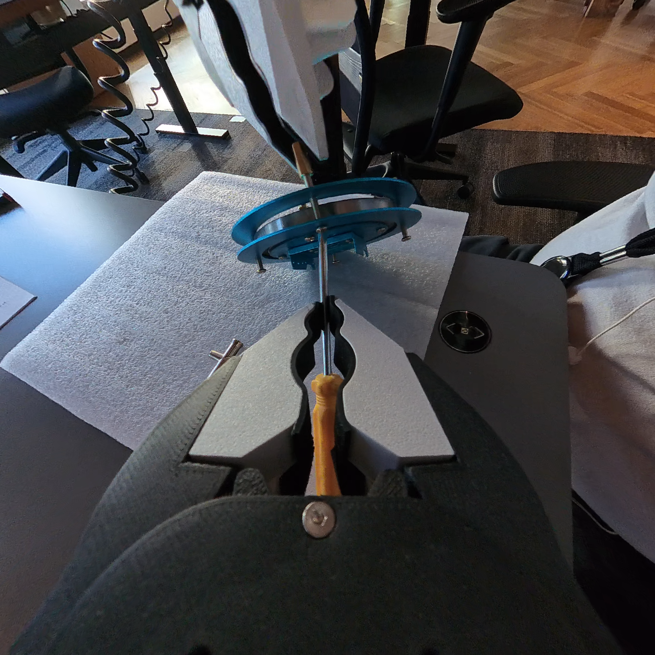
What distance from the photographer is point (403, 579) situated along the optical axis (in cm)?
4.3

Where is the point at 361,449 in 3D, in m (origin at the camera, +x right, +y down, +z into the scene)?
(0.009, 0.031, 0.069)

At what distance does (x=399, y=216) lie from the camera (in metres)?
0.15

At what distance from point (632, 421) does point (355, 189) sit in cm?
21.5

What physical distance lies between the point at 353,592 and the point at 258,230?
15.3cm

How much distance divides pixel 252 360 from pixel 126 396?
0.547 feet

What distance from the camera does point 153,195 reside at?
158.5cm

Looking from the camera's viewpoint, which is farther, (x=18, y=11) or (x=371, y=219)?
(x=18, y=11)

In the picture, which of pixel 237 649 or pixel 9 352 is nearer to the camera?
pixel 237 649

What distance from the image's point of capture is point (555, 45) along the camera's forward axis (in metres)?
1.96

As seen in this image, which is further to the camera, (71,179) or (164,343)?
(71,179)

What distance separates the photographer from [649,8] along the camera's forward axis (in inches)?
81.94

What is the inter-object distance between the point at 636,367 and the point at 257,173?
5.866 feet

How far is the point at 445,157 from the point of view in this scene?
4.697 feet

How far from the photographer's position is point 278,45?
4.41 inches

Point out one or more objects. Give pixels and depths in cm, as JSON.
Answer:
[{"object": "white foam mat", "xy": [142, 301], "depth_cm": 24.5}, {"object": "dark desk", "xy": [53, 478], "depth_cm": 18.0}, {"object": "brass standoff", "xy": [300, 161], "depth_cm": 13.4}, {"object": "white shirt", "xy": [620, 354], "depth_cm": 17.3}, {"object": "round control button", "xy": [464, 331], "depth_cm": 19.7}, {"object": "orange-handled screwdriver", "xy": [324, 425], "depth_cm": 13.7}]

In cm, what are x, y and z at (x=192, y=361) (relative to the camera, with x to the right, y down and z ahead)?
(-10.3, 2.6, 20.9)

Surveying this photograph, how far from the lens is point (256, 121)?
14.1cm
